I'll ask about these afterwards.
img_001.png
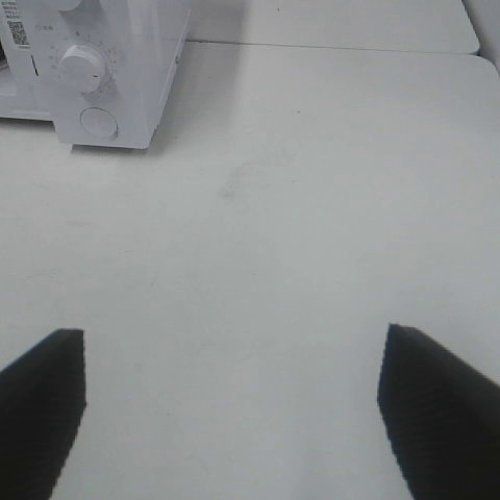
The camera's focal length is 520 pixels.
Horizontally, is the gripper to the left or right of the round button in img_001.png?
right
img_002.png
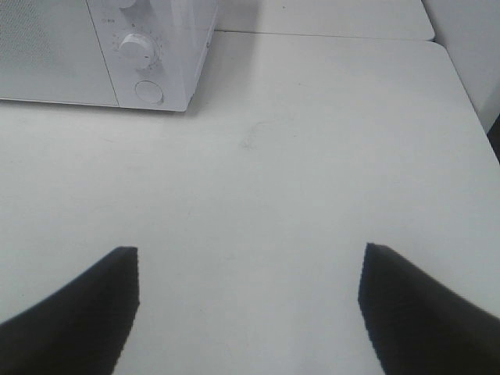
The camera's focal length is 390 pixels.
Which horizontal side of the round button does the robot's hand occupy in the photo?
right
